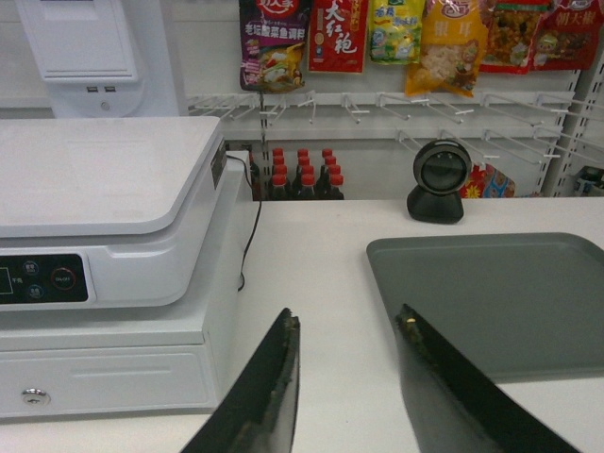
- Is the separation between the white register at pixel (104, 274) and the camera under 20cm? Return a boolean.
- False
- Is the separation between point (434, 389) and the camera under 5cm? Return a boolean.
- False
- Is the separation between point (104, 409) and the camera under 70cm? Return a boolean.
- True
